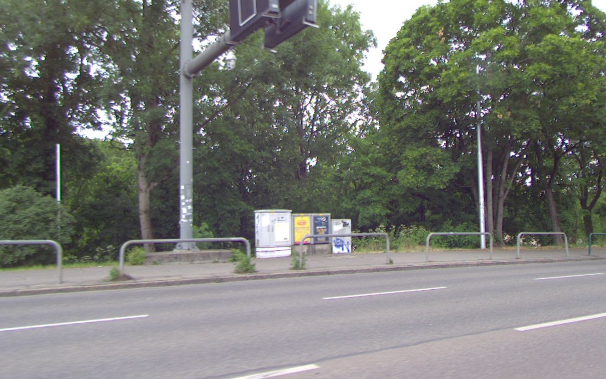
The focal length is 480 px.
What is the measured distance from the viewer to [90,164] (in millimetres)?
22574

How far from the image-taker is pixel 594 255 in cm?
1825

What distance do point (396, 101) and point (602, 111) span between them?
8882 mm

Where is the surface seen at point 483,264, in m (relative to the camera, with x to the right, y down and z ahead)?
(5.24, 2.09, 14.11)

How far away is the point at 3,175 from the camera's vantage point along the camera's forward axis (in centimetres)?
2103

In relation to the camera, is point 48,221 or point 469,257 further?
point 469,257

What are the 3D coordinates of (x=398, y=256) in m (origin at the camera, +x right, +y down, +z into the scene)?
(2.88, 1.96, 14.59)

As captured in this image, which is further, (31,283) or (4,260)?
(4,260)

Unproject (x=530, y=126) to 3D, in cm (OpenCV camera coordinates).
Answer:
(927, -245, 2001)

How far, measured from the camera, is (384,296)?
831 centimetres

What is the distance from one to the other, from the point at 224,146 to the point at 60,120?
829 centimetres

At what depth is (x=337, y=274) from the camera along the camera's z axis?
1144 cm

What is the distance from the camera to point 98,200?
28.7 metres

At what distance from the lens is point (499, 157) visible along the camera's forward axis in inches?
982

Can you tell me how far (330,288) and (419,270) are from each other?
4068 millimetres

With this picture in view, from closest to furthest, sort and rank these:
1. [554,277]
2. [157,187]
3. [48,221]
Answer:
[554,277] < [48,221] < [157,187]

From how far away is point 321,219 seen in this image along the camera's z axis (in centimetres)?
1625

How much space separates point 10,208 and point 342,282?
30.6 ft

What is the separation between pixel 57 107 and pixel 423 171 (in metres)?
16.7

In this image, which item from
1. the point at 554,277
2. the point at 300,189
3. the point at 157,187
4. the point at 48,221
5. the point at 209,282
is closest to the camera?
the point at 209,282

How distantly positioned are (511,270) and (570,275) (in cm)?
138

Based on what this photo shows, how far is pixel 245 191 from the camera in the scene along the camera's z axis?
29853 millimetres

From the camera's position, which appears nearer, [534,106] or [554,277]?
[554,277]
